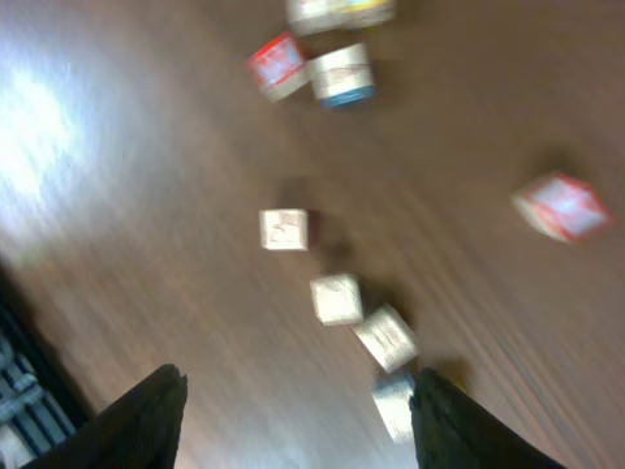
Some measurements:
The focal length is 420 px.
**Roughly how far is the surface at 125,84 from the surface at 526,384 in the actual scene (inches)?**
Roughly 16 in in a straight line.

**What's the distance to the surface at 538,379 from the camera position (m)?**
It's roughly 0.32 m from the lens.

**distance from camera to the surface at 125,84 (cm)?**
Close to 36 cm.

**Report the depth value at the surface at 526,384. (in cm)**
It's about 32 cm away.

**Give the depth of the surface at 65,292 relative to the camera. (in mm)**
Its depth is about 385 mm.

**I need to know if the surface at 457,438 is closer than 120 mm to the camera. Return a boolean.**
True

